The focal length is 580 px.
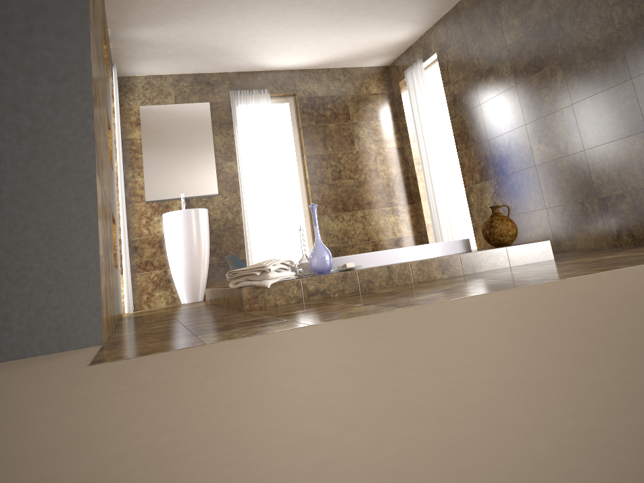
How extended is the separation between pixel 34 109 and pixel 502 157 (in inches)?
159

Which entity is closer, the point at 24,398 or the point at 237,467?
the point at 237,467

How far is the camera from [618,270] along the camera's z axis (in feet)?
7.64

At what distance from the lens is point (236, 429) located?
0.81 meters

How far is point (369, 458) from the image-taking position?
0.63 metres

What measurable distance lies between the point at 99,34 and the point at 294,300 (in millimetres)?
1972

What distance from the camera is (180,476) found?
662 millimetres

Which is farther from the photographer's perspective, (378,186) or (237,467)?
(378,186)

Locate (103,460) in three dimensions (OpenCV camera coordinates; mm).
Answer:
(-258, 251, 770)

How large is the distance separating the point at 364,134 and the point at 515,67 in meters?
2.47

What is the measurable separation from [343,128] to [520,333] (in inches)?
234

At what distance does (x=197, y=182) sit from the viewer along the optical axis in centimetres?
642

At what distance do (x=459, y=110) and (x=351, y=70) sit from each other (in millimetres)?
1804

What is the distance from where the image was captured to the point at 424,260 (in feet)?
11.8

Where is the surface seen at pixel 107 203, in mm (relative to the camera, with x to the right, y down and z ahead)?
(-1208, -212, 3322)

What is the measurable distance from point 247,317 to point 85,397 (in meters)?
1.53

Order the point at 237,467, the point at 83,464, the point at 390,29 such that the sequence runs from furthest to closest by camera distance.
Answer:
1. the point at 390,29
2. the point at 83,464
3. the point at 237,467

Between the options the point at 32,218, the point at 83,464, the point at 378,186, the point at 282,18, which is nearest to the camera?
the point at 83,464

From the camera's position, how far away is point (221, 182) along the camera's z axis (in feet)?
21.3

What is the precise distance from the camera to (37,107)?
8.08 ft

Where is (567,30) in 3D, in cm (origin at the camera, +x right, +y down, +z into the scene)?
(187, -156, 419)

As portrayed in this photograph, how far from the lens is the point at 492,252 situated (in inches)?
147

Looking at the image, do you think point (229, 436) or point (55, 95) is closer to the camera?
point (229, 436)
